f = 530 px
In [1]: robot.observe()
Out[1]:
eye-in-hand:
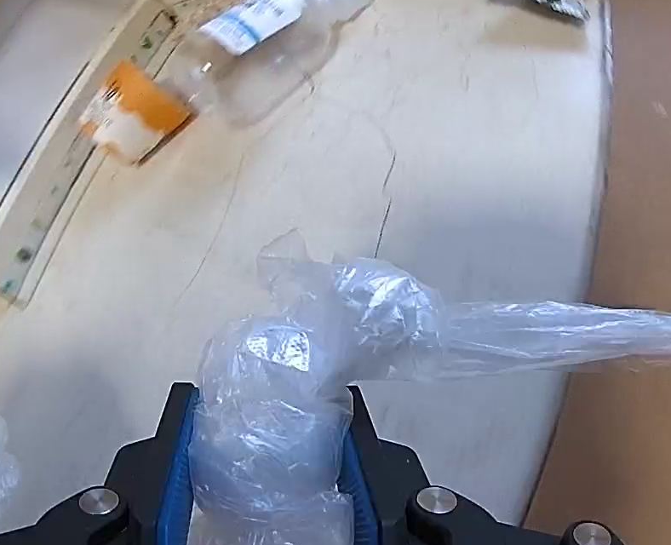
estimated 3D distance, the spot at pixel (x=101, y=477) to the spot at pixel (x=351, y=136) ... 223 mm.
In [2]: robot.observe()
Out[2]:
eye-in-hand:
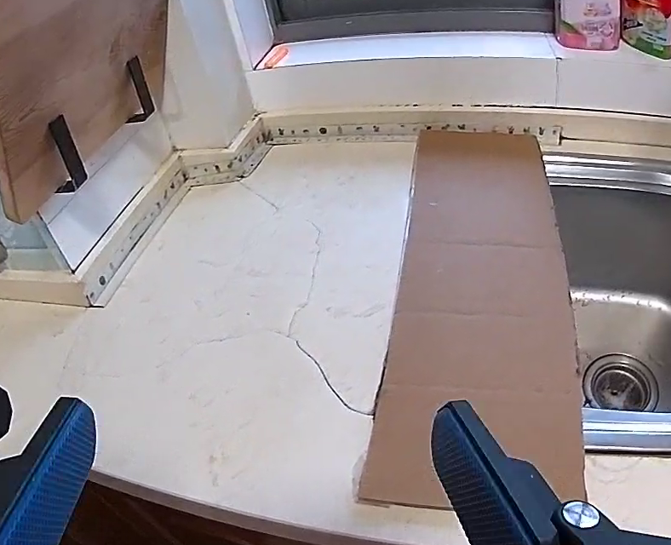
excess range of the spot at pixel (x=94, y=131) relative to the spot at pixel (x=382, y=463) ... 140 mm.
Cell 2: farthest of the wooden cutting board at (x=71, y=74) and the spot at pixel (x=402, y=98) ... The spot at pixel (x=402, y=98).
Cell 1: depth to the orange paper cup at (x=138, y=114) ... 292 mm.
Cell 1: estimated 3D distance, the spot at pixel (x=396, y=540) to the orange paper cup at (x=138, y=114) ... 287 mm.
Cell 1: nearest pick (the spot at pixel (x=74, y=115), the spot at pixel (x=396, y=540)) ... The spot at pixel (x=396, y=540).
